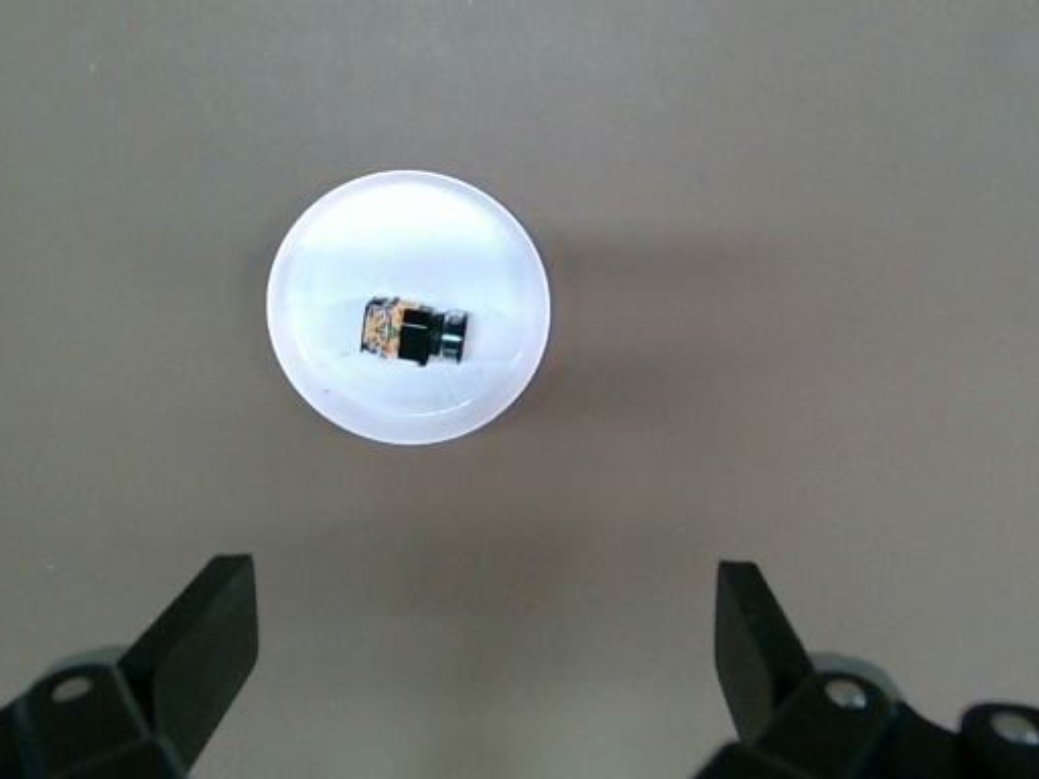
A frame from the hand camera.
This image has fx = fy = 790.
### Camera distance of the white plate?
Approximately 52.0 centimeters

### Quick one: is the white plate under 29 centimeters wide?
Yes

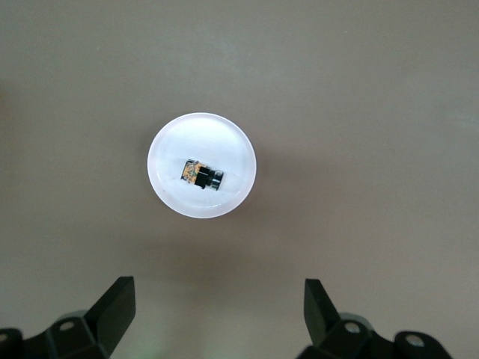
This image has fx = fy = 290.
### Camera distance of the white plate?
Approximately 49.5 centimeters

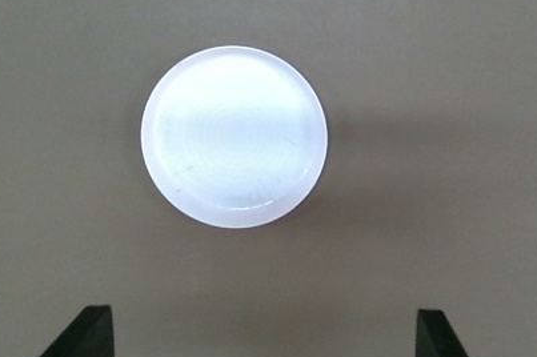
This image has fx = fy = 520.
### Camera distance of the white plate?
Approximately 52.5 centimeters

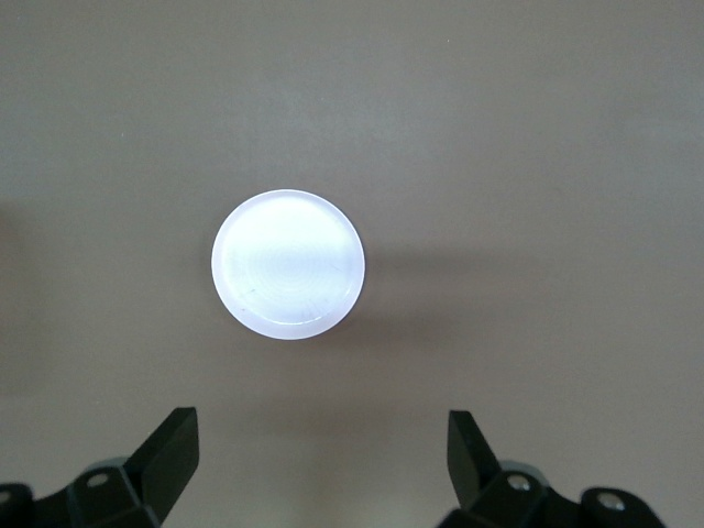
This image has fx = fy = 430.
### Camera distance of the white plate?
Approximately 52.8 centimeters

